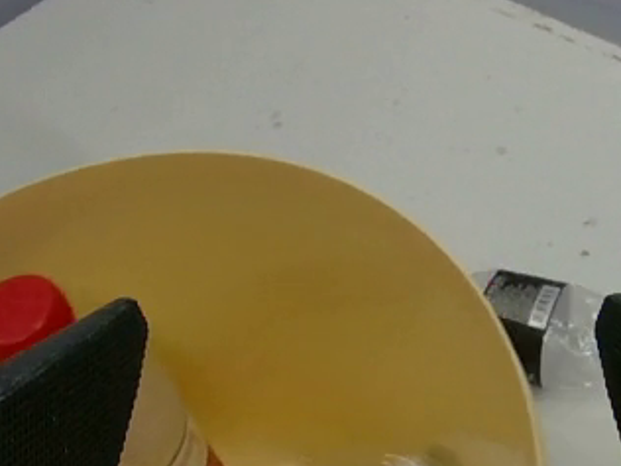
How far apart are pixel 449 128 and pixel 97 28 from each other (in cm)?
34.8

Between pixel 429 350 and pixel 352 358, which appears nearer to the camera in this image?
pixel 429 350

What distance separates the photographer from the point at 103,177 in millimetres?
284

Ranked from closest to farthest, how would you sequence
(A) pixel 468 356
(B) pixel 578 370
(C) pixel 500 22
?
(A) pixel 468 356 < (B) pixel 578 370 < (C) pixel 500 22

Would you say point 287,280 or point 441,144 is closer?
point 287,280

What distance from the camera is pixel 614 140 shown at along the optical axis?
1.886ft

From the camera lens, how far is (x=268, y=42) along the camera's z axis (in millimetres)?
689

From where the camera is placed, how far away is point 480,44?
0.655 m

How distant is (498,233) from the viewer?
53.8cm

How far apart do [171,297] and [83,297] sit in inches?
1.40

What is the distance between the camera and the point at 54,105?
2.204 feet

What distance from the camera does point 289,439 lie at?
398 millimetres

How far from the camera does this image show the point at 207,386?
1.241 ft

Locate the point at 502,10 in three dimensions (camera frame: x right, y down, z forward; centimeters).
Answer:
(17.3, -20.0, 67.9)

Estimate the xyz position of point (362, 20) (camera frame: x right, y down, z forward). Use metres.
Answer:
(0.048, -0.192, 0.691)

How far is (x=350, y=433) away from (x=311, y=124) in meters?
0.308

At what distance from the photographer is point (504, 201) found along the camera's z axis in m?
0.554

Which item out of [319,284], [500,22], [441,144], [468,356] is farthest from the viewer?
[500,22]

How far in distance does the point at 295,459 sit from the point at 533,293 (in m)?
0.162

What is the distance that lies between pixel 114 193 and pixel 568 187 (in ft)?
1.222

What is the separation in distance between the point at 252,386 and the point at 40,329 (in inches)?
5.28

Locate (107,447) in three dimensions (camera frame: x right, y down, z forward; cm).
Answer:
(-3.4, 3.6, 13.4)

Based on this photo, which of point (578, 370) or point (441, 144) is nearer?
point (578, 370)
